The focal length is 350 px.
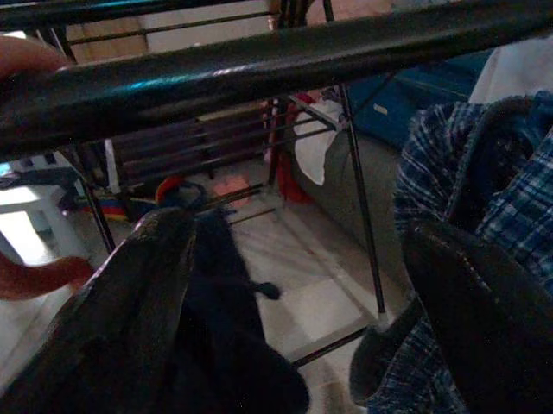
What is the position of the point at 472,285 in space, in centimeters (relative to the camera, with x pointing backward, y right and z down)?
(-6.9, 3.8, 1.6)

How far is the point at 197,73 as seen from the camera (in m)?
0.110

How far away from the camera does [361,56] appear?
12.5 centimetres

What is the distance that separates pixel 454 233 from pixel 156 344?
0.070 meters

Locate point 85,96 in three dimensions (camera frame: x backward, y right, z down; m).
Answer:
(-0.102, -0.057, -0.032)

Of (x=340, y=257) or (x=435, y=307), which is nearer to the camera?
(x=435, y=307)

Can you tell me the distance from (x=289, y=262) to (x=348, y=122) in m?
0.441

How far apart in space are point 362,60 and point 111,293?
11.1 cm

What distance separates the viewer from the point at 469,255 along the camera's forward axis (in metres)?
0.071

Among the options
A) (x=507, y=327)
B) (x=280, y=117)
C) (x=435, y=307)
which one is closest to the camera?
(x=507, y=327)

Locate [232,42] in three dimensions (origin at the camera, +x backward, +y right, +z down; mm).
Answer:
(-115, -16, -54)

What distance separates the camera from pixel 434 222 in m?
0.091

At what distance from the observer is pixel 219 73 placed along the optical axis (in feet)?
0.366

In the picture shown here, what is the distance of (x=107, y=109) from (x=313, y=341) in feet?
2.604

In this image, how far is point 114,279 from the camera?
64 mm

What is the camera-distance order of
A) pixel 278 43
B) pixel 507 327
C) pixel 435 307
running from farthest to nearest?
pixel 278 43 → pixel 435 307 → pixel 507 327

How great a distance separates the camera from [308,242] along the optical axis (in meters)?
1.070

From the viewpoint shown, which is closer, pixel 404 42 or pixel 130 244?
pixel 130 244

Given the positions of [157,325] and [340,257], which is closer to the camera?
[157,325]

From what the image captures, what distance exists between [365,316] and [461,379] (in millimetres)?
831

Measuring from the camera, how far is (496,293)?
64 millimetres

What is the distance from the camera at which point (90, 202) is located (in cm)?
55.8

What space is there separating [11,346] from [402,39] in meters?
1.020
